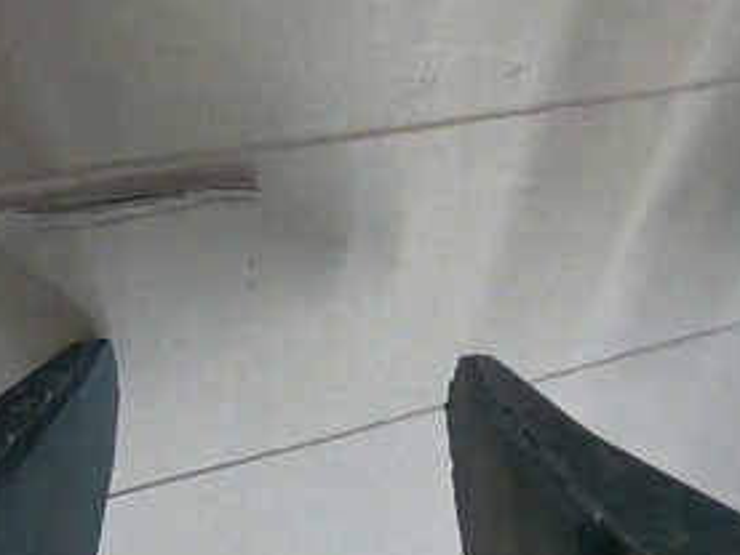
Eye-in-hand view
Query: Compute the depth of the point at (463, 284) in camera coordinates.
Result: Maybe 18.2 centimeters.
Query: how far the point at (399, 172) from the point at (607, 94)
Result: About 3.9 centimeters apart.
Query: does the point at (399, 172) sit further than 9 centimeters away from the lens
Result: Yes
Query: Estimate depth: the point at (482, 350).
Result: Depth: 19.5 centimeters.
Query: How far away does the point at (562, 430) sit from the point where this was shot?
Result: The point at (562, 430) sits about 11.1 centimeters away.
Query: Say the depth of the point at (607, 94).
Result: It's about 17.2 centimeters away.
